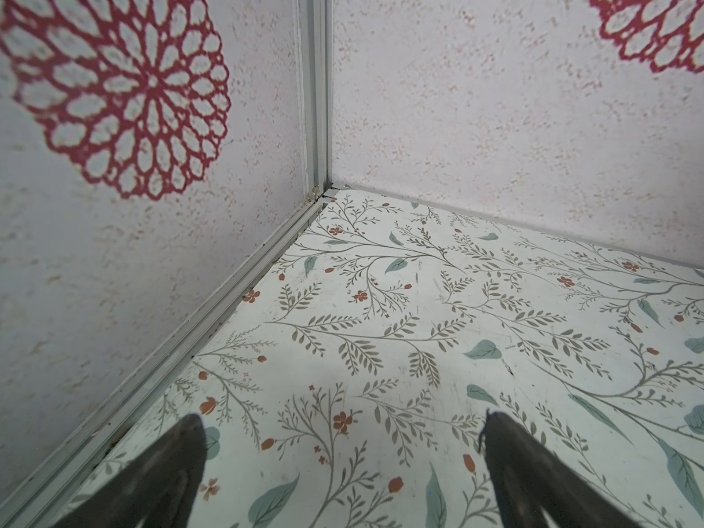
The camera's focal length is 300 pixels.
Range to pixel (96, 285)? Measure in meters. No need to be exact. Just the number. 0.23
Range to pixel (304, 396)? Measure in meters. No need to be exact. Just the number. 0.22
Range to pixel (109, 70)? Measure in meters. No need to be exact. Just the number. 0.20
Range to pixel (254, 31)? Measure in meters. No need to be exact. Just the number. 0.31
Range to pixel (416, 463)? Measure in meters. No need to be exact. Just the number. 0.19
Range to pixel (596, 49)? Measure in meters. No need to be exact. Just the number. 0.31
